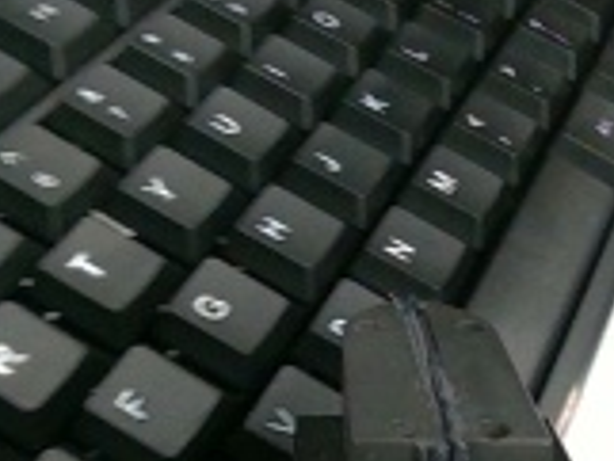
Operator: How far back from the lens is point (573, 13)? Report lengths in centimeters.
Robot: 19.2 cm
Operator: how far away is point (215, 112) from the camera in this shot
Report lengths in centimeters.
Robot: 14.7 cm
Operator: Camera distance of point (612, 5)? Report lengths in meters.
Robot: 0.199 m
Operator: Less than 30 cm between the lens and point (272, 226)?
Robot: yes
